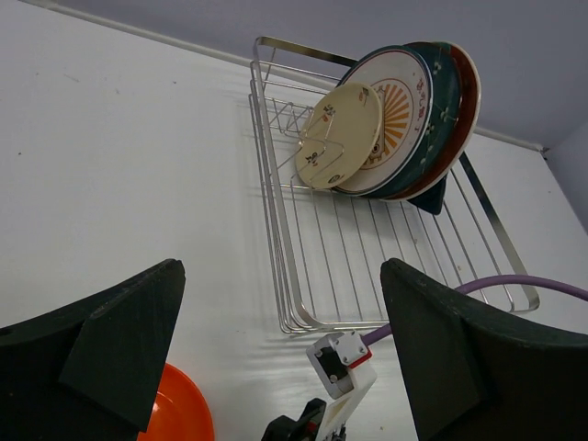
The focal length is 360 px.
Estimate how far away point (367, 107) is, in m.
0.46
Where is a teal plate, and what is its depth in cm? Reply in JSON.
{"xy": [442, 66], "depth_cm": 41.1}
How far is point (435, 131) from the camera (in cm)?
40.4
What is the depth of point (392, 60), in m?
0.46
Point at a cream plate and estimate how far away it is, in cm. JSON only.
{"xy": [340, 133], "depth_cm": 48.1}
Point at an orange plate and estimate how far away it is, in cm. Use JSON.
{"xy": [180, 415], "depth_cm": 31.1}
